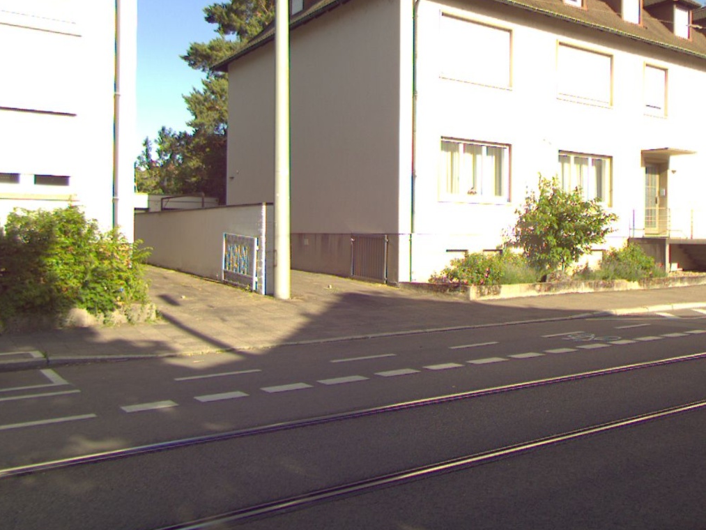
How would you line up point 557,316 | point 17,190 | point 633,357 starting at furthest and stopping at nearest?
point 557,316
point 17,190
point 633,357

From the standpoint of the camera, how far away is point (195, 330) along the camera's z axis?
1095cm

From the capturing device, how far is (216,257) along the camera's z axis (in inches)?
668

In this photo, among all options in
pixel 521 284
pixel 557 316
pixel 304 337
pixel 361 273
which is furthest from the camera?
pixel 361 273

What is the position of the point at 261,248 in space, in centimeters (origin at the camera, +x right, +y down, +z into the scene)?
(-200, -35, 1502)

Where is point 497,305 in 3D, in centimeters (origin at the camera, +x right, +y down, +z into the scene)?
(307, 83, 1447)

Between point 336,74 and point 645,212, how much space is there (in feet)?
38.7

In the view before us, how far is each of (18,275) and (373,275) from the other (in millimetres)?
8822

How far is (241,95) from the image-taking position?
24593 mm

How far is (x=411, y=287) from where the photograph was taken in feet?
53.9

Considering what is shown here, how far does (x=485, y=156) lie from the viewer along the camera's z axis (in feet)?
63.2

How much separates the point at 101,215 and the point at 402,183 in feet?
23.6

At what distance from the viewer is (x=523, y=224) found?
19.4 meters

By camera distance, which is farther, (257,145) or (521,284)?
(257,145)

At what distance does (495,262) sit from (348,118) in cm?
562

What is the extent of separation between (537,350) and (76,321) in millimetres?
7146

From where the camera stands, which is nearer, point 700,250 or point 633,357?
point 633,357

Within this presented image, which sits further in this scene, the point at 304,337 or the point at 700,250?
the point at 700,250

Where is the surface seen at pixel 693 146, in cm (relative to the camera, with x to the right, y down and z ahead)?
(1220, -410, 2401)

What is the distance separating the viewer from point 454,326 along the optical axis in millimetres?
11778

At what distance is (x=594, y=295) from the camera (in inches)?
642

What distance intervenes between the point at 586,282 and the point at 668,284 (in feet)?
9.72

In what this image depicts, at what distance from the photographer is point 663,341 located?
31.3 feet
